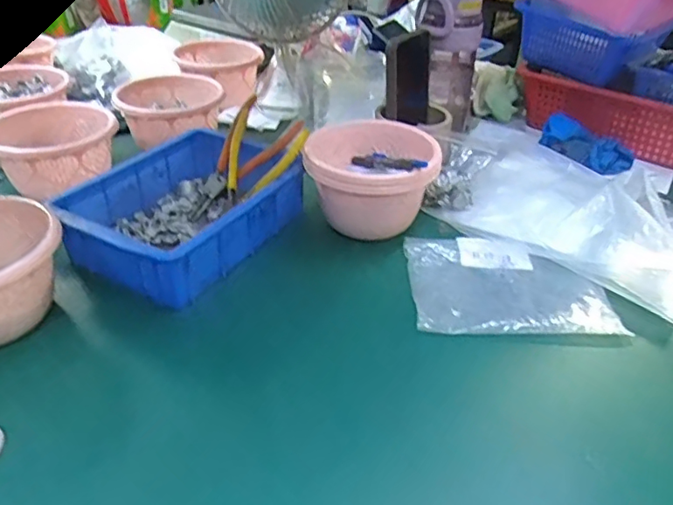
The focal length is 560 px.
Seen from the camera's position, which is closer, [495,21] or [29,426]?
[29,426]

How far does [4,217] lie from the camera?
53.8 centimetres

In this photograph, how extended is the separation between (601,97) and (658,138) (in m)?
0.104

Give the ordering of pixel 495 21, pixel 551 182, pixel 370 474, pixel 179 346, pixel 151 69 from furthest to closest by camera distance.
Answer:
pixel 495 21 → pixel 151 69 → pixel 551 182 → pixel 179 346 → pixel 370 474

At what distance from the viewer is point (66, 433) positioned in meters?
0.423

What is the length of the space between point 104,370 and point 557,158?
0.644 meters

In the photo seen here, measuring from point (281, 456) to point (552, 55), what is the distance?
0.735 meters

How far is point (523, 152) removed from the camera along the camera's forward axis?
0.802 m

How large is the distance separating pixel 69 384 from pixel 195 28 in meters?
0.845

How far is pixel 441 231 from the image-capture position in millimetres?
673

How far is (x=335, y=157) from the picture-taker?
2.234ft

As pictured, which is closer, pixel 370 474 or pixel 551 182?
pixel 370 474

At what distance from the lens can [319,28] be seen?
0.878m

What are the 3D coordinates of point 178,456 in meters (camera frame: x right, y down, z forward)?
(-0.118, 0.153, 0.417)

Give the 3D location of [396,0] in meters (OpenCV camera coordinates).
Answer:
(0.290, -1.223, 2.700)

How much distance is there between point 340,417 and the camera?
17.42 inches

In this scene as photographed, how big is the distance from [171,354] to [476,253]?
0.346 meters

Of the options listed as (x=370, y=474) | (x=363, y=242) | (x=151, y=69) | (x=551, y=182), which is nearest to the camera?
(x=370, y=474)

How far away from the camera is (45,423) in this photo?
1.405ft

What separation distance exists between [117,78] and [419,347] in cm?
77.0

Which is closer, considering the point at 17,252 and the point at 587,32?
the point at 17,252

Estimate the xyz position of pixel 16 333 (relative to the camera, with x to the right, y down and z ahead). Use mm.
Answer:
(-283, 71, 491)

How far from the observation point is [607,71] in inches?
32.38
